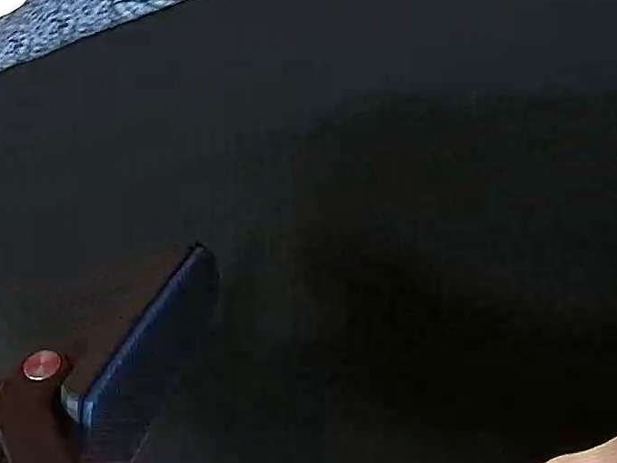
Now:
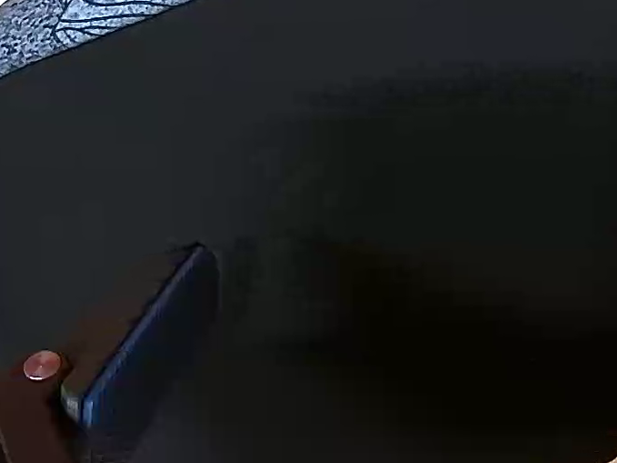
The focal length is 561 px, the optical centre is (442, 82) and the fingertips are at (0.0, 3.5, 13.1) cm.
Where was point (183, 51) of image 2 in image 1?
[251, 24]
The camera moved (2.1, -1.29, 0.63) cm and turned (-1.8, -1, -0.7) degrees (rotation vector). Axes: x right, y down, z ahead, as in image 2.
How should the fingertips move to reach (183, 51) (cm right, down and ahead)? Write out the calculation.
In image 1: (251, 24)
Lens distortion: too large to triangulate
Depth ≈ 13.8 cm
Right of the camera ≈ -6.9 cm
Down from the camera ≈ -0.8 cm
From the fingertips = (right, down, depth) − fingertips = (-6.9, -0.8, 13.8) − (0.0, 3.5, 13.1) = (-6.9, -4.3, 0.7) cm
Between the fingers? no
